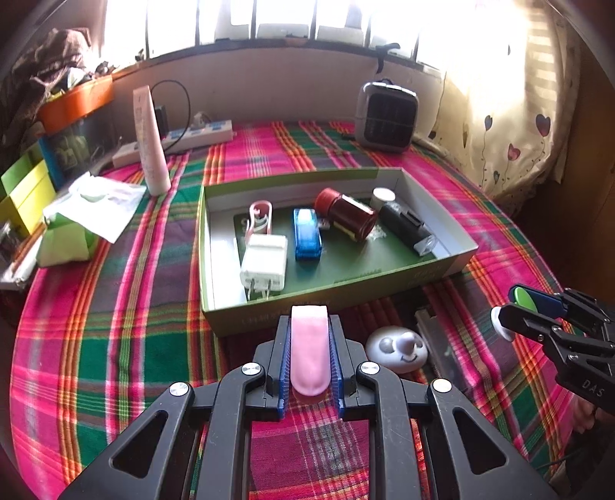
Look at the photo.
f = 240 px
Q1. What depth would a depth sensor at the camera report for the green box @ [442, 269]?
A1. 18.5 centimeters

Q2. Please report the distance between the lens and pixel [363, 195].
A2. 27.6 centimeters

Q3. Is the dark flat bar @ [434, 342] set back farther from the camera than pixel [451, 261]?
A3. no

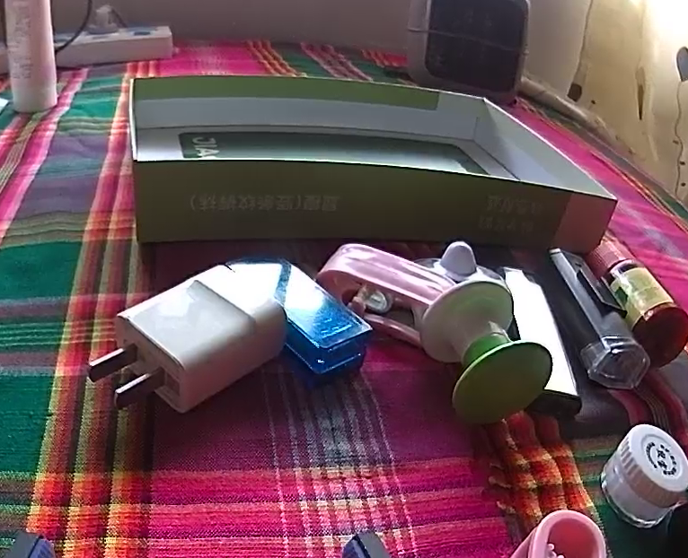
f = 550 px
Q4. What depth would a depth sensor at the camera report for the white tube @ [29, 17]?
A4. 30.7 centimeters

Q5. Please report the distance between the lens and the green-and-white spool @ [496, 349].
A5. 14.7 centimeters

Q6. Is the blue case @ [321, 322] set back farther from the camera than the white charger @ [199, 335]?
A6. yes

